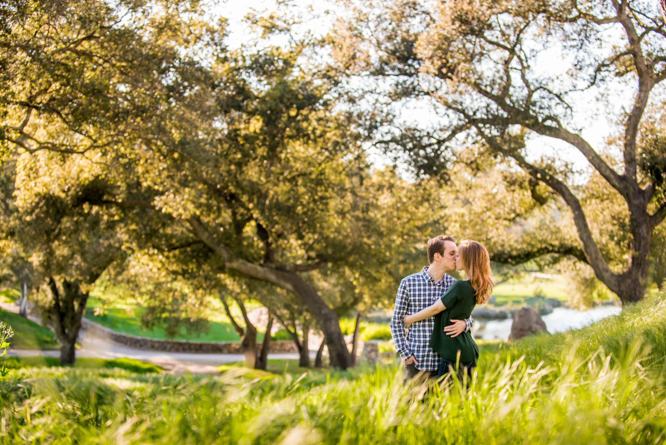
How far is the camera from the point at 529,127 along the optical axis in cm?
1147

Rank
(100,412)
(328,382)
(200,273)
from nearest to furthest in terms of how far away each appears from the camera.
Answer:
(100,412)
(328,382)
(200,273)

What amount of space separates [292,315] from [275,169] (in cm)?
1081

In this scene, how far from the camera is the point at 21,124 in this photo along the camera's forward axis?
8.52 meters

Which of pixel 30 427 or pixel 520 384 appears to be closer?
pixel 30 427

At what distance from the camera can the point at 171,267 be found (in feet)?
50.2

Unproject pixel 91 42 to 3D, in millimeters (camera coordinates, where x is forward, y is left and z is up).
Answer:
(9000, 3979, 2969)

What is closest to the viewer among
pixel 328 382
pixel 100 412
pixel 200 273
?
pixel 100 412

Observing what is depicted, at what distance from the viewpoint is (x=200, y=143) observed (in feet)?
36.2

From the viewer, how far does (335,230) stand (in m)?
15.0

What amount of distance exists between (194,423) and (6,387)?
212 cm

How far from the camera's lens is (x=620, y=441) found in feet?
8.54

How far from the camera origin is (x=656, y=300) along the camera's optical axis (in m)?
5.71

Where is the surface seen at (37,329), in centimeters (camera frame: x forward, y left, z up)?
(2862, 1547, -557)

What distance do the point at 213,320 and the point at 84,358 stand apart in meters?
14.4

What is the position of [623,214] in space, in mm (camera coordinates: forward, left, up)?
(15859, -8421, 246)

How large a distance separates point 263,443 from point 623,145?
43.3 feet

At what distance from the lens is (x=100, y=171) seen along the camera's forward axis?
38.9ft

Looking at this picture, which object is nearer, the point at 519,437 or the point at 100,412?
the point at 519,437

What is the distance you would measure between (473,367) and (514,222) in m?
13.0

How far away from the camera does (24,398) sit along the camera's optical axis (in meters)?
3.96

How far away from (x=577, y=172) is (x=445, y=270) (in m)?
11.1

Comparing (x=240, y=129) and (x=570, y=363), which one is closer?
(x=570, y=363)
